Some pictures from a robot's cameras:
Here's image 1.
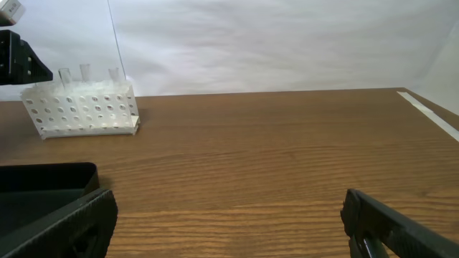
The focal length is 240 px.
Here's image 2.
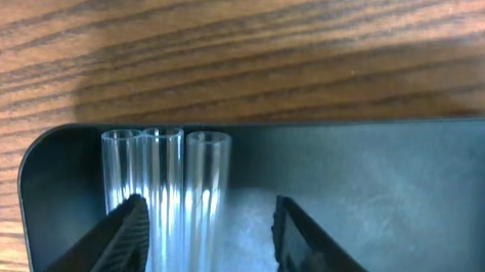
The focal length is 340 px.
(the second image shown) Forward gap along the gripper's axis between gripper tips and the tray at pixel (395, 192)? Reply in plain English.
The forward distance from the fingertips along the gripper's pointing direction to the tray at pixel (395, 192) is 0.033 meters.
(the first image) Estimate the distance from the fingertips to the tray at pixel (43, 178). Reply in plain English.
Distance from the claw tips to the tray at pixel (43, 178) is estimated at 0.337 meters.
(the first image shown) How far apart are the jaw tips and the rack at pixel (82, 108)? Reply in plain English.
The rack at pixel (82, 108) lies roughly 0.423 meters from the fingertips.
